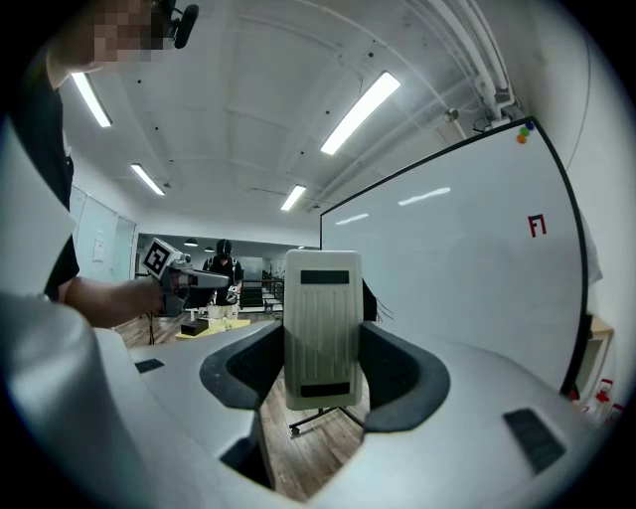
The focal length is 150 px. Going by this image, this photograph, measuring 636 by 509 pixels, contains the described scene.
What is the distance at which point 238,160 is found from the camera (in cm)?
307.5

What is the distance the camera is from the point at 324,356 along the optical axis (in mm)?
88

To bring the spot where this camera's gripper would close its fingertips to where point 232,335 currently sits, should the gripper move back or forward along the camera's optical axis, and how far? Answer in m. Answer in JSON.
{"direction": "back", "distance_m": 0.041}

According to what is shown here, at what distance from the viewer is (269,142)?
103.79 inches

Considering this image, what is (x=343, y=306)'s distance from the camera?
0.094m

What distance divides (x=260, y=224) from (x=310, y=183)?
2218mm

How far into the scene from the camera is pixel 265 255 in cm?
578.9

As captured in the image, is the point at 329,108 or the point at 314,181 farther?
the point at 314,181

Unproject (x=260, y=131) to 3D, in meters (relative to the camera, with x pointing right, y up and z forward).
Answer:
(-1.123, 2.246, 2.352)

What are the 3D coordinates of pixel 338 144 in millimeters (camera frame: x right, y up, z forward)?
(243, 1326, 1687)

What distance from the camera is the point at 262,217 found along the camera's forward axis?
193.33 inches

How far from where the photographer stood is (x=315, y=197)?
4.683 meters

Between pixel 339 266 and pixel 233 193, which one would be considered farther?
pixel 233 193

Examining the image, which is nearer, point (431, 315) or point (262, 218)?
point (431, 315)

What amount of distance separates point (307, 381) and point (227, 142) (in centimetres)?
388.7

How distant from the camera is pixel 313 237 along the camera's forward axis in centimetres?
545.7

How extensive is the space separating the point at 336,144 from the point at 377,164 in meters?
1.562

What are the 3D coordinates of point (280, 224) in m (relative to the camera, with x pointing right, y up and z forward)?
(-1.351, 0.855, 5.127)

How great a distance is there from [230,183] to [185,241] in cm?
332.2

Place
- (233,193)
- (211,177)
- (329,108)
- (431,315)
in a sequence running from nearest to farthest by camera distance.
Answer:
(431,315), (329,108), (211,177), (233,193)

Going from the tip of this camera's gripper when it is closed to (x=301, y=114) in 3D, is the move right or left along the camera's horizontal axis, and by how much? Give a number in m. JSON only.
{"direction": "left", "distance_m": 0.292}

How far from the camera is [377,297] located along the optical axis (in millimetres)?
625

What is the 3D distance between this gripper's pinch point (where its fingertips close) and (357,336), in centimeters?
3.6

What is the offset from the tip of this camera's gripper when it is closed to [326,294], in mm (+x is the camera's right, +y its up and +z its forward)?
(12, 23, -13)

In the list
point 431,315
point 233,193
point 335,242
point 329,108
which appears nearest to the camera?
point 431,315

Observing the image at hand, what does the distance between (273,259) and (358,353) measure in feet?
20.151

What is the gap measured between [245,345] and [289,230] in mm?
5277
